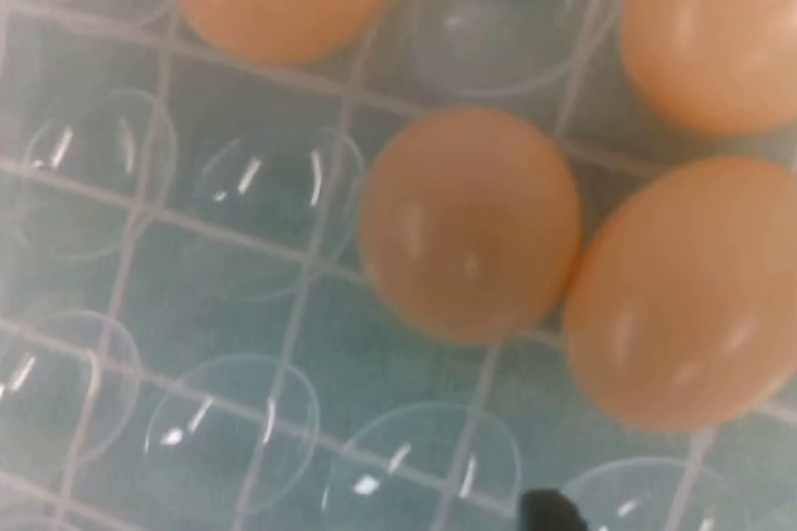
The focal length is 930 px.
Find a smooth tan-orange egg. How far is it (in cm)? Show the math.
Position in the image: (468, 232)
Endpoints: (429, 334), (508, 114)
Span in the image = sqrt((508 - 429)^2 + (334 - 114)^2) = 234 px
True span: about 4.4 cm
Distance = focal length * true span / span in the image = 930 * 4.4 / 234 = 17.5 cm
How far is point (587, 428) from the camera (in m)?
0.20
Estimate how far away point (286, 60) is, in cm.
20.3
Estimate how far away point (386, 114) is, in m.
0.21
